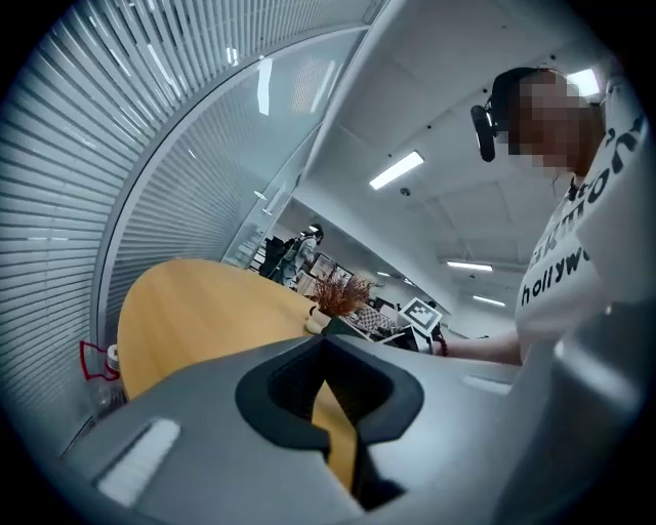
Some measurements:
measured depth of pixel (318, 171) - 364 cm
pixel of the table - (196, 319)
